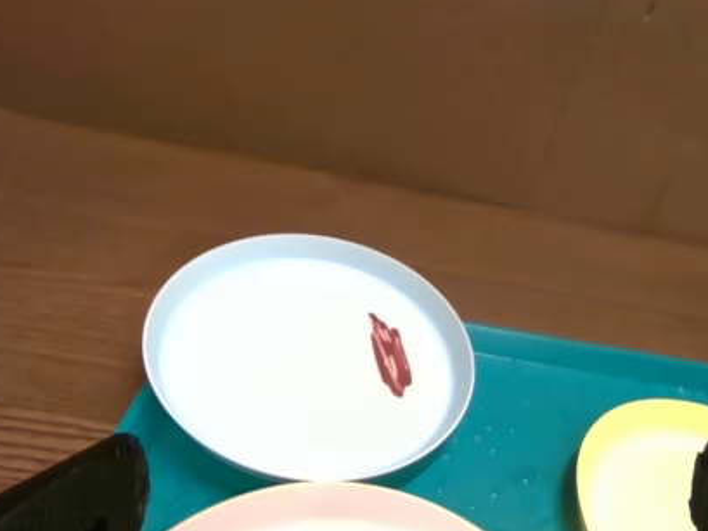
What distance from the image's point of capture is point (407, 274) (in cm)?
38.0

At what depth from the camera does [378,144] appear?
61.0 centimetres

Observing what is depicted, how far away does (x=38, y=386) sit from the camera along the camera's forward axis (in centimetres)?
31.2

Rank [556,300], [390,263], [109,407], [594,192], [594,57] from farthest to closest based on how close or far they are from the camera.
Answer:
[594,192], [594,57], [556,300], [390,263], [109,407]

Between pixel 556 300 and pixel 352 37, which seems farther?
pixel 352 37

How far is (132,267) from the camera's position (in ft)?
1.361

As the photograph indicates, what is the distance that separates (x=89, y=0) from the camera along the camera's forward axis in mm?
583

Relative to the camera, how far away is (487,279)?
46.9 centimetres

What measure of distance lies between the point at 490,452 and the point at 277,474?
0.122 m

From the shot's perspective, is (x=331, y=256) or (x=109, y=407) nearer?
(x=109, y=407)

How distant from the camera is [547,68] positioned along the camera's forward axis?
0.539m

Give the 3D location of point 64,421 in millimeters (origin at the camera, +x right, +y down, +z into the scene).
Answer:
(-141, 77, 294)

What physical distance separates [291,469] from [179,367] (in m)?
0.082

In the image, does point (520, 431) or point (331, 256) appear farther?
point (331, 256)

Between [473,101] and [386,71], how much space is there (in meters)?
0.093

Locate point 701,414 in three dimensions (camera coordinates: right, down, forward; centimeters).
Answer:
(21.7, 9.3, 32.5)

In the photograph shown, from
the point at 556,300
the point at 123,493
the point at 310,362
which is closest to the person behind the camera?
the point at 123,493

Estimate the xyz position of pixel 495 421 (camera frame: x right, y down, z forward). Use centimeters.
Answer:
(8.5, 9.3, 32.6)

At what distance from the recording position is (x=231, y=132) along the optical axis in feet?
2.070

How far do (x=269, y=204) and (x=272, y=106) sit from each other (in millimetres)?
139

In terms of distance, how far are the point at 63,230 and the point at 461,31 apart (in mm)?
387

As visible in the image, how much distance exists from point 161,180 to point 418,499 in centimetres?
39.4

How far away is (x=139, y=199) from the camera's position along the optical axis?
1.643 ft
